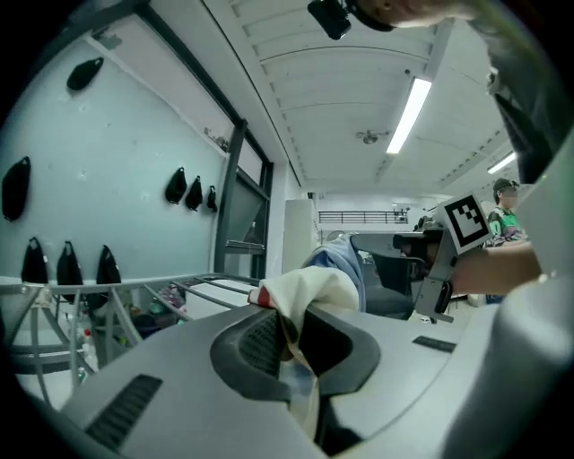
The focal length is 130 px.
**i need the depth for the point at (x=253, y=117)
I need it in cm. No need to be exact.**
Roughly 134 centimeters.

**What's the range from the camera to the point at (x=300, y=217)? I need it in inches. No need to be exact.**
77 inches or so.

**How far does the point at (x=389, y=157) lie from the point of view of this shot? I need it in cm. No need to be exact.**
200 centimeters from the camera.

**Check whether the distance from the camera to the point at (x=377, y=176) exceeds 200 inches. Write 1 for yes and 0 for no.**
0

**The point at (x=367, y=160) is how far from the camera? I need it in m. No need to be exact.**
2.32 meters from the camera.

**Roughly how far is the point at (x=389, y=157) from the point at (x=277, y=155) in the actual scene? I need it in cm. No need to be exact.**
~206 centimeters

